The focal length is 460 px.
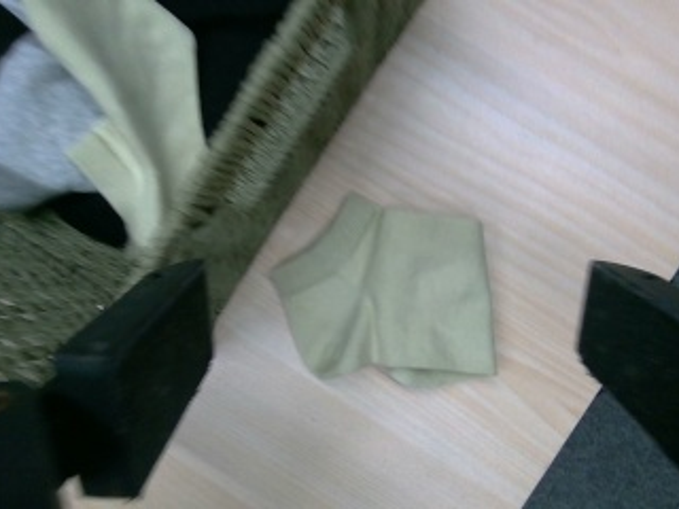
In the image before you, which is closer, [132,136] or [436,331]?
[132,136]

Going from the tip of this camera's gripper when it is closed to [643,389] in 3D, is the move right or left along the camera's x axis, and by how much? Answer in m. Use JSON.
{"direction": "right", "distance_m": 0.039}

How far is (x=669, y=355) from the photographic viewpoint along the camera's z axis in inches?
2.78

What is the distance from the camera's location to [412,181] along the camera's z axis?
24.9 centimetres

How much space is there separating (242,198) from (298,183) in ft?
0.239

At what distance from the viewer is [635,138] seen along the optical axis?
0.781ft

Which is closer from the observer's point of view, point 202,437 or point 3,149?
point 3,149

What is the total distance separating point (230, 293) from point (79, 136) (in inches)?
4.29

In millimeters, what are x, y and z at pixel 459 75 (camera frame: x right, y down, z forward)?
(65, -97, 246)

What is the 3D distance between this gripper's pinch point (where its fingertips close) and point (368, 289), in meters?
0.141

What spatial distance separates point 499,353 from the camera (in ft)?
0.811

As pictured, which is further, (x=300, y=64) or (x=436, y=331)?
(x=436, y=331)

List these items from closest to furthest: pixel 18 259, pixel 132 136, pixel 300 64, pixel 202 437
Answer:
pixel 300 64 → pixel 132 136 → pixel 18 259 → pixel 202 437

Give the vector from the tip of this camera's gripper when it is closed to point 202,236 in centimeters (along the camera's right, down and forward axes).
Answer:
(-6.0, -1.3, 4.8)

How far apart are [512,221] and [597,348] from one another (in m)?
0.166

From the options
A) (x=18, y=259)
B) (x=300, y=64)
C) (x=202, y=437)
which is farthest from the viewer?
(x=202, y=437)

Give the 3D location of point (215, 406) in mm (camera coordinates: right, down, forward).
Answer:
(-70, 86, 263)

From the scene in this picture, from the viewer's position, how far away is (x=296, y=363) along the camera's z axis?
258 millimetres

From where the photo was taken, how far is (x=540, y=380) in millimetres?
246

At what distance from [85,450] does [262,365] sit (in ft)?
0.651

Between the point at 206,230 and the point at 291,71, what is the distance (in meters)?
0.059

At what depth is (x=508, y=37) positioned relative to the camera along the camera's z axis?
9.56 inches

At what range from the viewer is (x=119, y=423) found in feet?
0.208

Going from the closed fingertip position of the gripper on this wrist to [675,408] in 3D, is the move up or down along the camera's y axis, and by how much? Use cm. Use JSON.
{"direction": "down", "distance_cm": 1.8}

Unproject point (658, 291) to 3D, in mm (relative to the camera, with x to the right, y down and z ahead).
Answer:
(55, 6, 78)

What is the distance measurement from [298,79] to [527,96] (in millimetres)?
147

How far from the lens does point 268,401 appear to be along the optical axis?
260 millimetres
